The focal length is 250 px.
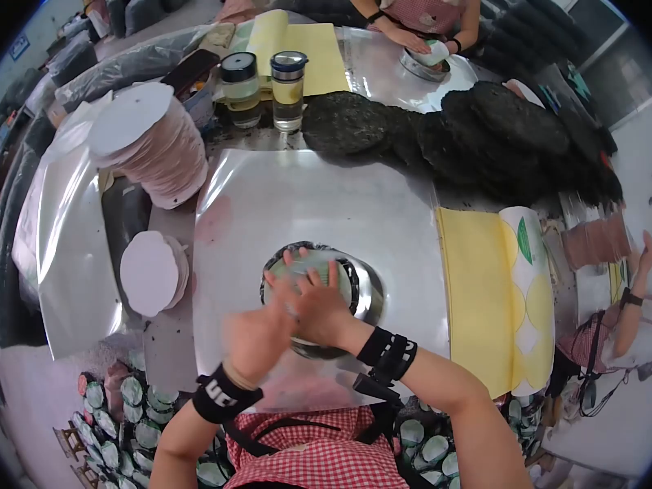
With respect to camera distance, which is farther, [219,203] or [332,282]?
[219,203]

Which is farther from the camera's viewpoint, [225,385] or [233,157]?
[233,157]

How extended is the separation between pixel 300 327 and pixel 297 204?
9.49 inches

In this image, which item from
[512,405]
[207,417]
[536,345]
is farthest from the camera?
[512,405]

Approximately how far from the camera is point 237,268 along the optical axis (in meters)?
0.457

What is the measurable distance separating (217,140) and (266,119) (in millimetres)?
129

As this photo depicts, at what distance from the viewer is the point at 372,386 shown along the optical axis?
32.5cm

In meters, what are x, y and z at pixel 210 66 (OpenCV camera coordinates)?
(-0.262, -0.410, 0.415)

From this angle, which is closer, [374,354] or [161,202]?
[374,354]

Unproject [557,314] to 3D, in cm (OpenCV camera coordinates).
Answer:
(74.8, 21.1, 51.9)

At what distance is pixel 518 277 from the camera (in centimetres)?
47.5

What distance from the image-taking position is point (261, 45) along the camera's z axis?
0.542 m

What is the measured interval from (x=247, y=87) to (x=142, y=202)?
1.183 ft

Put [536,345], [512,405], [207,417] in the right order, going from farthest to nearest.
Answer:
[512,405]
[536,345]
[207,417]

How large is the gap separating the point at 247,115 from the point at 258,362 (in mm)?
547

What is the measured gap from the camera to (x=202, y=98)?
43.2cm

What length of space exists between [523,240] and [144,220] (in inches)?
36.25

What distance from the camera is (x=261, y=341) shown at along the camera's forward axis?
273 millimetres

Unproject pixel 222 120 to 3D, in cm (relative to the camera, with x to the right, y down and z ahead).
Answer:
(-26.0, -31.5, 53.6)

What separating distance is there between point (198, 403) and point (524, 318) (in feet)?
2.277

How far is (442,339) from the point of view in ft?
1.480

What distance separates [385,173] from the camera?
1.779ft

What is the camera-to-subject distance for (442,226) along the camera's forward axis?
507 mm
